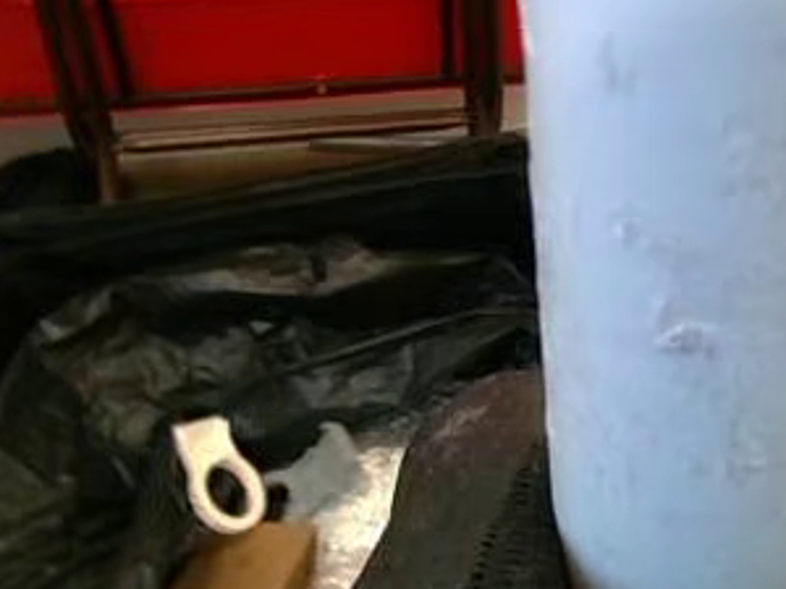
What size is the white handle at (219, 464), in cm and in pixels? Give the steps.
True span ≈ 8.8 cm
Endpoints: (207, 419), (237, 533)
Span in pixels = √((237 - 207)² + (533 - 419)²) = 118 px
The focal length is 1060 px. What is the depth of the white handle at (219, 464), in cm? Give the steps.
Distance from the camera = focal length · true span / span in pixels = 1060 · 8.8 / 118 = 79.1 cm
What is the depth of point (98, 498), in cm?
72.1
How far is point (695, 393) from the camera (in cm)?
6.3
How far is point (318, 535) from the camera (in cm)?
77.7
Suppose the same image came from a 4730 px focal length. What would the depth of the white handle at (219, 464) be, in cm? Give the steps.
Distance from the camera = focal length · true span / span in pixels = 4730 · 8.8 / 118 = 352.7 cm
